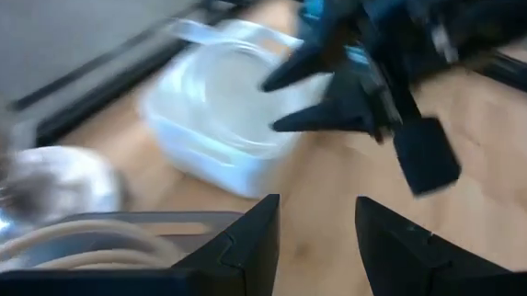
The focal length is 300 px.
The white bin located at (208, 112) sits 22.5cm from the gripper's fingertips.
